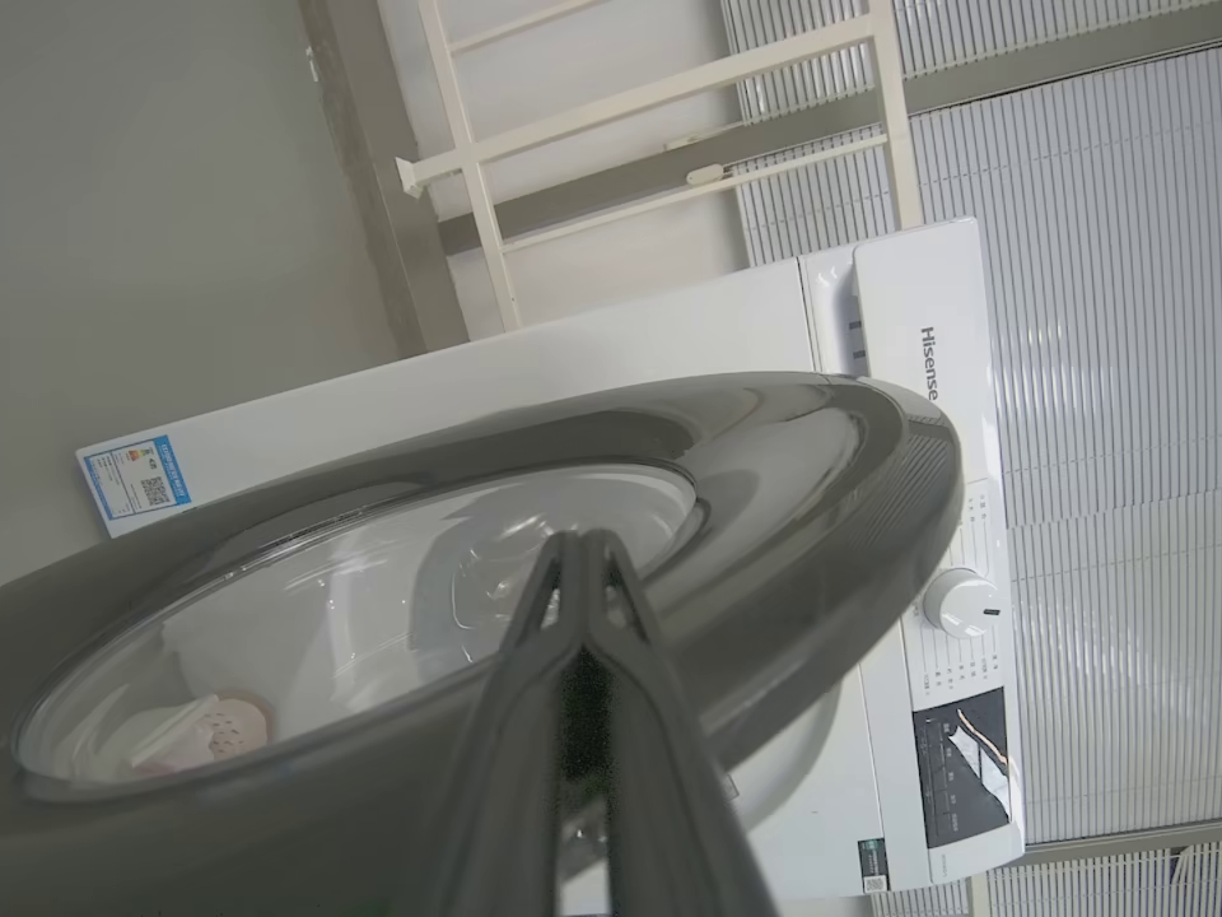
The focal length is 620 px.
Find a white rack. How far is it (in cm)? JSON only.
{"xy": [882, 36], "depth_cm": 98.6}
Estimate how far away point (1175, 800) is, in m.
1.785
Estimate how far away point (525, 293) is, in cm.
130.5
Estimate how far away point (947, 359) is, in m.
0.456
